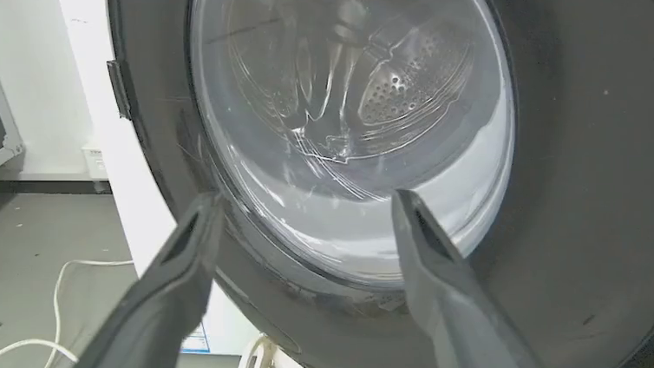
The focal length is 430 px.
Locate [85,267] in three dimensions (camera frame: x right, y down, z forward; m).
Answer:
(-0.533, 0.185, 0.912)

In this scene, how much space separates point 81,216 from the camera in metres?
1.104

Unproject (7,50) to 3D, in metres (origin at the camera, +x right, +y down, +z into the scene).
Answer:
(-0.806, -0.336, 1.020)

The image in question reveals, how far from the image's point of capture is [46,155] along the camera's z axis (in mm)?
1156

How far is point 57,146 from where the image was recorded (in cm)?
113.7

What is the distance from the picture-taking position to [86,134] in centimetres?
110.7

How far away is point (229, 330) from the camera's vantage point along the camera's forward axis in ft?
2.080

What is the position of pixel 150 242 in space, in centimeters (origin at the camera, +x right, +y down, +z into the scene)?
(-23.7, 7.9, 56.0)

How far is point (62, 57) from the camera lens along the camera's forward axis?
3.325 ft

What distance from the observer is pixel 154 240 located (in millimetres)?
556

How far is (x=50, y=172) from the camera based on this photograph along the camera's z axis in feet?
3.873

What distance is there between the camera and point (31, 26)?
3.236 ft

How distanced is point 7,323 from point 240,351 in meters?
0.495
